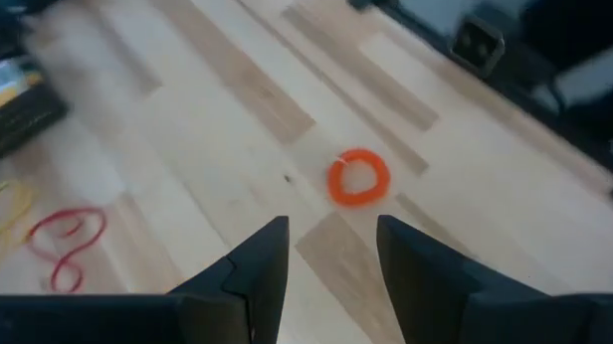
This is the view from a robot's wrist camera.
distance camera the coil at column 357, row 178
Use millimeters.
Roughly 290 millimeters.
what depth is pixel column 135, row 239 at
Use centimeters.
It's roughly 28.9 centimeters from the lens.
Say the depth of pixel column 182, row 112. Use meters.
Looks like 0.338 meters.
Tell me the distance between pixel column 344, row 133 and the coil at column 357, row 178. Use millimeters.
They're about 48 millimeters apart.
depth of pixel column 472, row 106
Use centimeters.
It's about 30.7 centimeters away.
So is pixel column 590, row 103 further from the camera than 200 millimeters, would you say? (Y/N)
Y
